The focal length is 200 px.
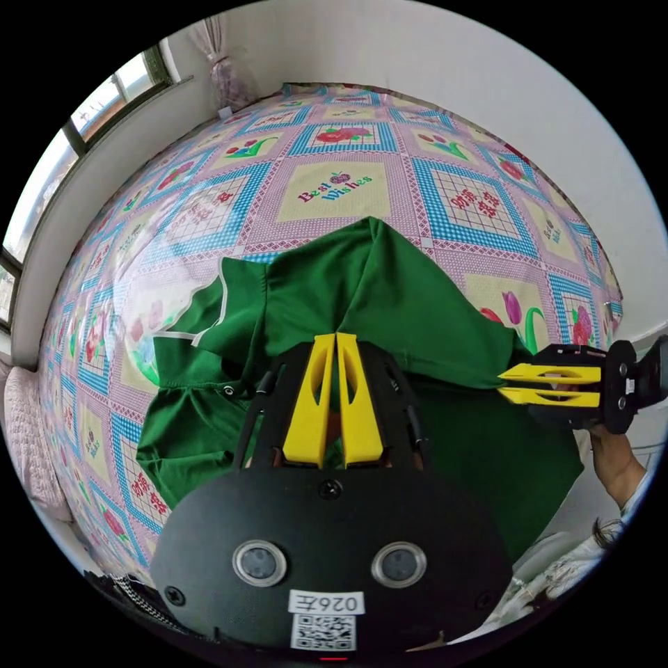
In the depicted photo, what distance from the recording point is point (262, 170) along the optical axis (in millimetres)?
281

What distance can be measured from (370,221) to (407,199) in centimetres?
9.4

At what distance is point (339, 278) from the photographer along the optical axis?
0.677 ft

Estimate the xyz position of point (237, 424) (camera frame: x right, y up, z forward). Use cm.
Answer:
(-10.2, -8.8, 17.7)

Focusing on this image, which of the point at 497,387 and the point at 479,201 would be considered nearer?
the point at 497,387

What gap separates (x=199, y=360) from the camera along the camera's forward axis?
0.188 meters

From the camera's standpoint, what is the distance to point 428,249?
0.223 m

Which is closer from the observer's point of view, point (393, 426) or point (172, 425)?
point (393, 426)

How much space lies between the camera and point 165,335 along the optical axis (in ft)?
0.626

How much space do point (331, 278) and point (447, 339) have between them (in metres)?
0.139

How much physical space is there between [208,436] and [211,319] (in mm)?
137

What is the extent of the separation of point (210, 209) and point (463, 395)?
1.559 feet

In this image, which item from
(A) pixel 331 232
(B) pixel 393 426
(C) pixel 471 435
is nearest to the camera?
(B) pixel 393 426

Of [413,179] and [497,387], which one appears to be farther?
[413,179]

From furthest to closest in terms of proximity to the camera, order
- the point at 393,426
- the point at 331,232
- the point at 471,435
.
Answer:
the point at 331,232 > the point at 471,435 > the point at 393,426

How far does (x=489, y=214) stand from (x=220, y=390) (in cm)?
47.6

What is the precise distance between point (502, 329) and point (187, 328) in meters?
0.390

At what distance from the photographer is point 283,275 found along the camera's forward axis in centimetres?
20.8

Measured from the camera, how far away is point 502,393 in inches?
6.65

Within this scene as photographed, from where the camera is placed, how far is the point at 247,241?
23.9 cm

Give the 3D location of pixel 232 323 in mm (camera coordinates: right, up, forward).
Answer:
(-107, 16, 186)

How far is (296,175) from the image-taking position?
0.267 m

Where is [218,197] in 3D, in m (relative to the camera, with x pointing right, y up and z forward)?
(-0.221, 0.268, 0.271)
